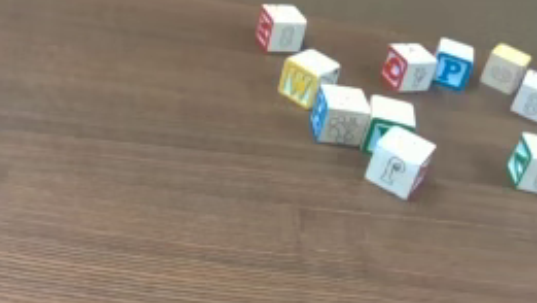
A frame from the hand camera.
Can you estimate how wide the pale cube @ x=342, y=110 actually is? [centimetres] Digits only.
3.7
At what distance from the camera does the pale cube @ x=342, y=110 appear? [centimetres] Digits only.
44.0
